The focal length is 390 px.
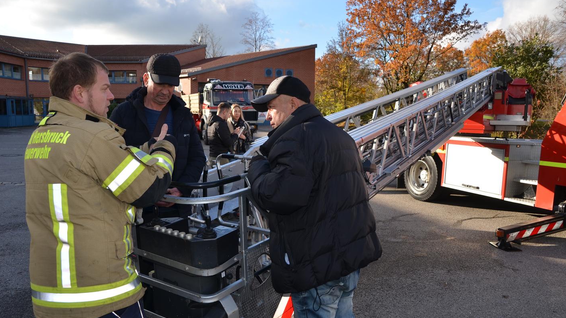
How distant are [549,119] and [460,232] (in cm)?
1144

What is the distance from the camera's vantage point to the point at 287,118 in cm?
212

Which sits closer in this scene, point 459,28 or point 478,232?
point 478,232

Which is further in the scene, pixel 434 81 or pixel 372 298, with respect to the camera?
pixel 434 81

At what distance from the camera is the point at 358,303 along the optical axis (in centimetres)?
380

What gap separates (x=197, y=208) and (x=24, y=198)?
615 cm

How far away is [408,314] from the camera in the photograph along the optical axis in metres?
3.57

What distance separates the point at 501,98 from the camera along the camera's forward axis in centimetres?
771

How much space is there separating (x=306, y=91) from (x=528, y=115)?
6.89m

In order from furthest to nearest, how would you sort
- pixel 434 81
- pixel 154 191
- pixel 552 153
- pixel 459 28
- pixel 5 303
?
pixel 459 28, pixel 434 81, pixel 552 153, pixel 5 303, pixel 154 191

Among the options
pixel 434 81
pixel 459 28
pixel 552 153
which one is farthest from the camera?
pixel 459 28

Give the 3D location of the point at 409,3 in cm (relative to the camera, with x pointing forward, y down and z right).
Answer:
(1920, -767, 620)

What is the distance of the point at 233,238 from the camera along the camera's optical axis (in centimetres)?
215

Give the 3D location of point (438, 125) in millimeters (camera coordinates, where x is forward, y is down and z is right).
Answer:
(6401, -544, 2538)

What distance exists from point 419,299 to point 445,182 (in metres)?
4.06

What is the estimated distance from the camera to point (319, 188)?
6.44 feet

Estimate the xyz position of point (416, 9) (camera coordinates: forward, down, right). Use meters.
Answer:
(19.36, -7.44, 6.63)

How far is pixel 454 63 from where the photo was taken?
74.4ft

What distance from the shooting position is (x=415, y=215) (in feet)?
22.5

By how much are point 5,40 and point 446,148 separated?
1509 inches

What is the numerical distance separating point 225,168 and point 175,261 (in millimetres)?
1887

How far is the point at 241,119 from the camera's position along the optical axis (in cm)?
754
